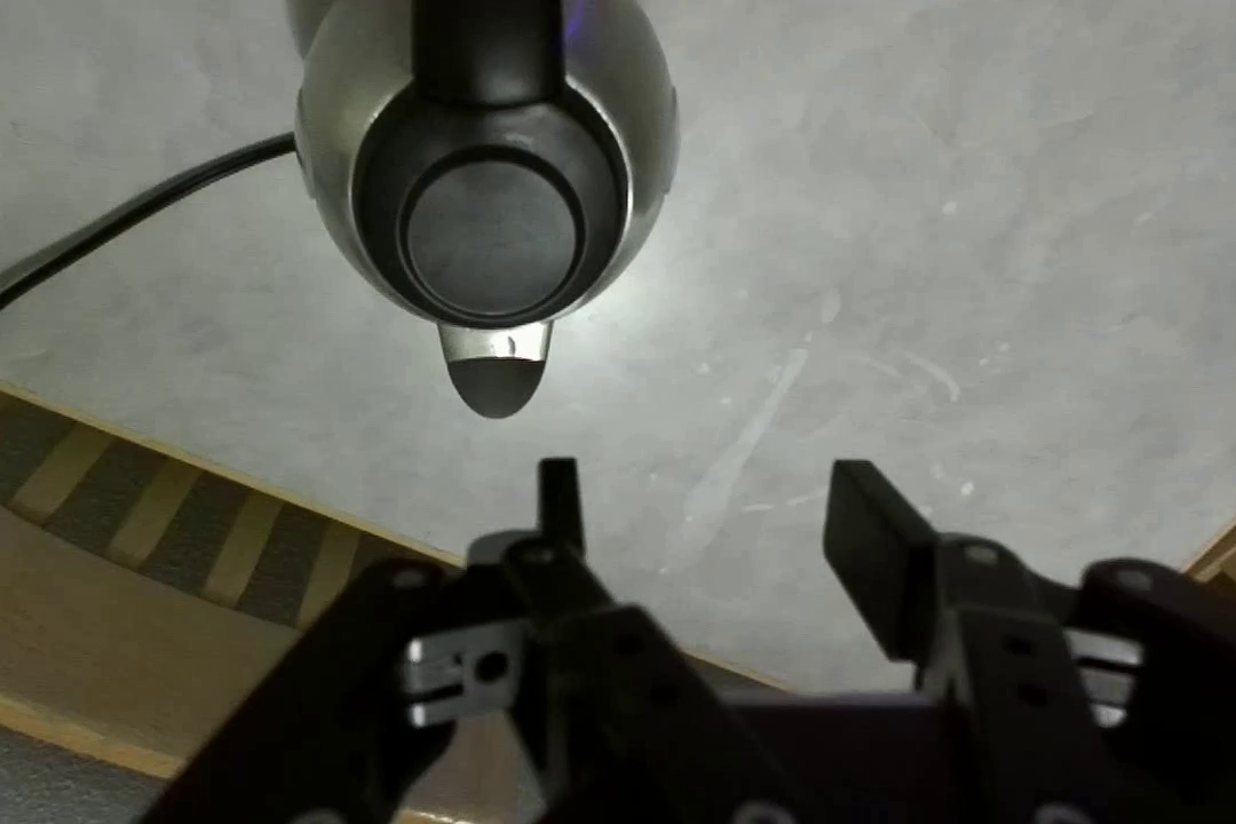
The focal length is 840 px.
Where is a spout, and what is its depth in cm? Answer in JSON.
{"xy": [494, 356], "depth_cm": 30.3}
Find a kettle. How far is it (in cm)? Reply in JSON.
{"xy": [484, 107], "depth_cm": 23.9}
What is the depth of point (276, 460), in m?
0.555
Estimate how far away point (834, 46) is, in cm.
45.4
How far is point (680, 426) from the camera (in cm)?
56.6
